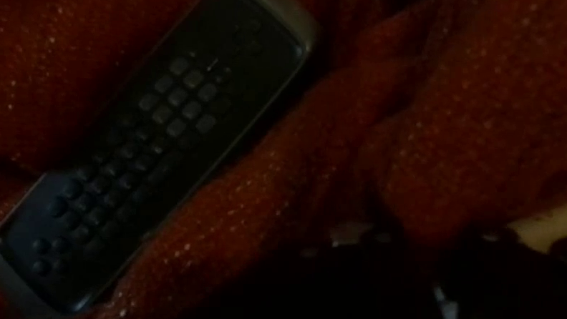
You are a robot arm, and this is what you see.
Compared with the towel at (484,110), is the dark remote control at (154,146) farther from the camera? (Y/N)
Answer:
Y
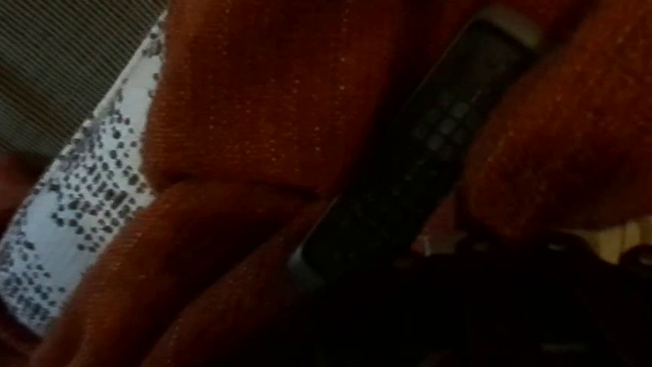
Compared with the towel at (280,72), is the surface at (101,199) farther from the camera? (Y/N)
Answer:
Y
